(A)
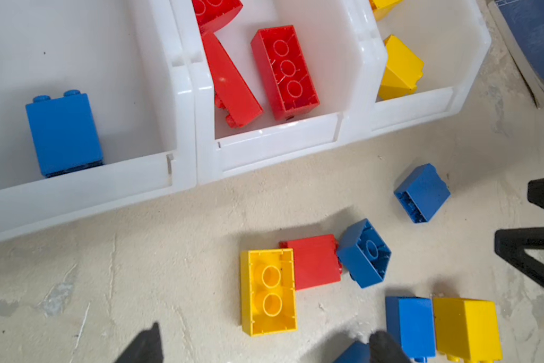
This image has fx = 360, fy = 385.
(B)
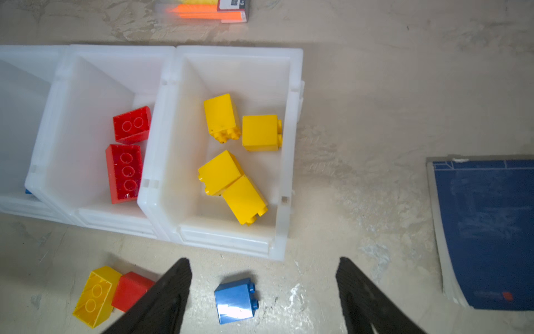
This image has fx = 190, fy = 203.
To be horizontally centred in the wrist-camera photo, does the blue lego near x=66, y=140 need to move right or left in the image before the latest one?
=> right
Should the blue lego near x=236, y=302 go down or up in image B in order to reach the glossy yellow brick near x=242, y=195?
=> up
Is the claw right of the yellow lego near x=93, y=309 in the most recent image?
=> yes
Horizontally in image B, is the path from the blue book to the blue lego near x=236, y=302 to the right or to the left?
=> left
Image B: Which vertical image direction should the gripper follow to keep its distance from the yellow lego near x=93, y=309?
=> up
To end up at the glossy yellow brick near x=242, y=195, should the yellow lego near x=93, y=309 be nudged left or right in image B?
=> right
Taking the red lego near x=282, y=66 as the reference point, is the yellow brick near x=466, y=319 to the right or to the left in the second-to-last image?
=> right
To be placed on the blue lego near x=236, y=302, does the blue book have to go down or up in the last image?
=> down
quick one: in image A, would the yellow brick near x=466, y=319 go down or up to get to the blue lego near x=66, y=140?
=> up
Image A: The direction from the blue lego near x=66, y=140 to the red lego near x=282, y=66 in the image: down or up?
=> up
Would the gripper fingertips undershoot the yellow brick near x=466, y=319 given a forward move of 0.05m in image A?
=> yes
